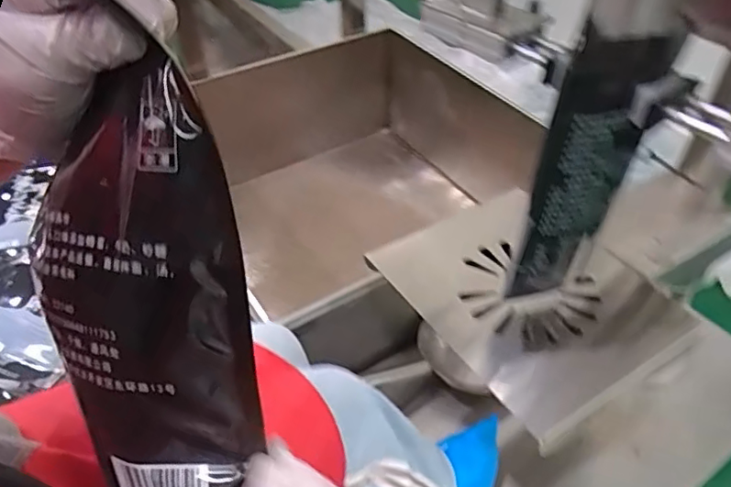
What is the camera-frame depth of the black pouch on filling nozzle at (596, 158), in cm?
49.3
